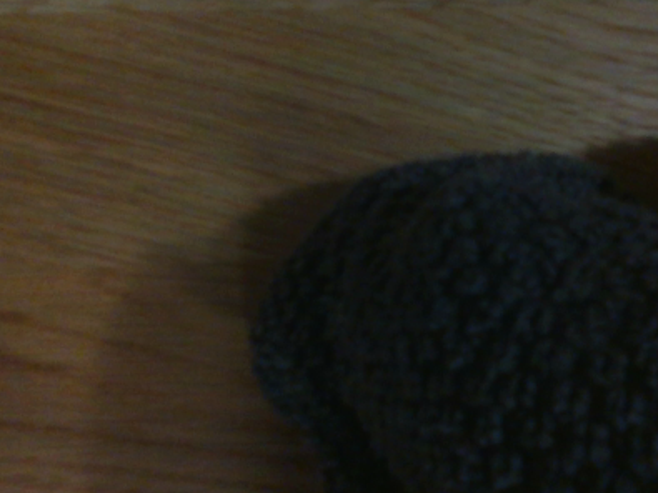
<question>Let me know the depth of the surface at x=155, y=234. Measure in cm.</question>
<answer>19.0 centimetres</answer>
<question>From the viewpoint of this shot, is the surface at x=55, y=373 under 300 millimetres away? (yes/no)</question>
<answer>yes</answer>
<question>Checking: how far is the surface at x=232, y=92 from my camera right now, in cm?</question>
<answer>19.3 centimetres</answer>
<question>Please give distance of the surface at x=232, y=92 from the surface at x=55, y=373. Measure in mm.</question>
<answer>61 millimetres</answer>
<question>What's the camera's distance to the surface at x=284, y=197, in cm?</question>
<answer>19.1 centimetres</answer>
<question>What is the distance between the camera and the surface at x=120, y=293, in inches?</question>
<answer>7.5 inches</answer>
